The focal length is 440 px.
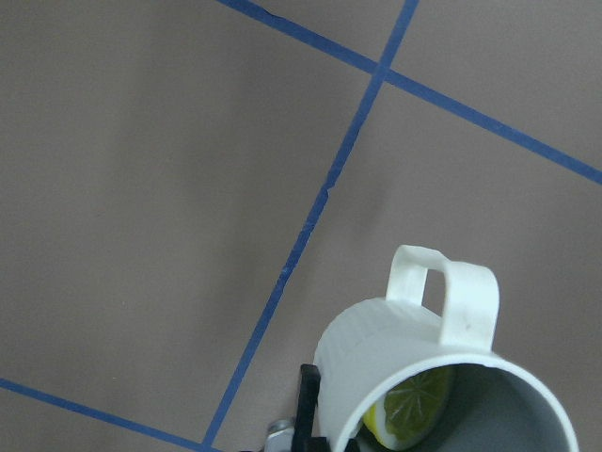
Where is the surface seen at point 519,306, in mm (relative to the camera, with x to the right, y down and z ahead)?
(203, 72, 407)

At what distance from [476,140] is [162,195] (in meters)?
0.265

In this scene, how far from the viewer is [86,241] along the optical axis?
1.229 ft

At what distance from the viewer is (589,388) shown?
43.4 cm

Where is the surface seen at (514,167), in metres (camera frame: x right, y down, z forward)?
(0.180, -0.052, 0.370)

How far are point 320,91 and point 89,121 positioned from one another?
0.185 meters

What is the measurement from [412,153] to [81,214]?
0.282 meters

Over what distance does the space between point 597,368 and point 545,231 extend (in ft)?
0.528

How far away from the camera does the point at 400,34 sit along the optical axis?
33.9 cm

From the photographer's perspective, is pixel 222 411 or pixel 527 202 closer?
pixel 527 202

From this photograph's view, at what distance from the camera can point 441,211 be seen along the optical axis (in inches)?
14.91

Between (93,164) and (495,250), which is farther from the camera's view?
(495,250)

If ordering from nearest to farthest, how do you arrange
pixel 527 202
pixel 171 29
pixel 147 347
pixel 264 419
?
pixel 171 29
pixel 527 202
pixel 147 347
pixel 264 419

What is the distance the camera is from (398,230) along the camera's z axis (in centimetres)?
38.2

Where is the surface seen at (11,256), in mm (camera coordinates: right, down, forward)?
(-250, 24, 376)

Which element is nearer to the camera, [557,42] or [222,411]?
[557,42]

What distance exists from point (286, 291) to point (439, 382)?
0.656ft

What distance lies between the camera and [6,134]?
348 mm

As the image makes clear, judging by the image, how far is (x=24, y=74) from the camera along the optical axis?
0.336m

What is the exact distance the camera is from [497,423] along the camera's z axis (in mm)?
185

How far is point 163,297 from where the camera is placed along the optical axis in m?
0.391

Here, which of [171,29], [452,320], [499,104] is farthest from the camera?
[499,104]

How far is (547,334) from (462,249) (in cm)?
12.7
